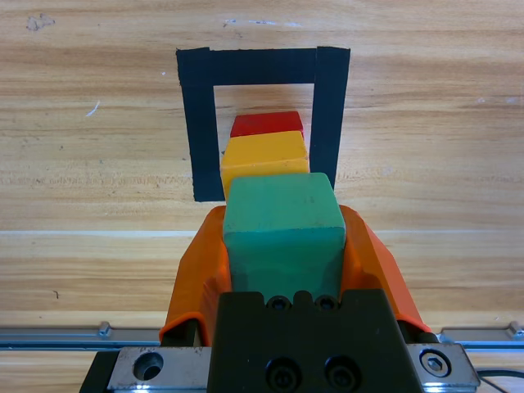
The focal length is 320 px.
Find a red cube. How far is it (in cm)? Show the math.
Pixel: (267, 124)
Edge pixels: (233, 126), (300, 121)
Apparent size = sqrt((300 - 233)^2 + (126 - 121)^2) = 67 px
Actual size: about 4.0 cm
Distance from the camera = focal length * actual size / apparent size = 320 * 4.0 / 67 = 19.1 cm
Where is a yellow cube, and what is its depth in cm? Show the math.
Pixel: (264, 154)
Edge pixels: (221, 170), (304, 144)
Apparent size = sqrt((304 - 221)^2 + (170 - 144)^2) = 87 px
Actual size: about 4.1 cm
Distance from the camera = focal length * actual size / apparent size = 320 * 4.1 / 87 = 15.1 cm
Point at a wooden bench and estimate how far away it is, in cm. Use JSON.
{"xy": [89, 164], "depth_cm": 22.6}
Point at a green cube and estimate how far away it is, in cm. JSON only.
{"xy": [282, 225], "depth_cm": 11.0}
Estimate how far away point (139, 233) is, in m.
0.256
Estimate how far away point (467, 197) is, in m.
0.237
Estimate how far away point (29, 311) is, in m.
0.302
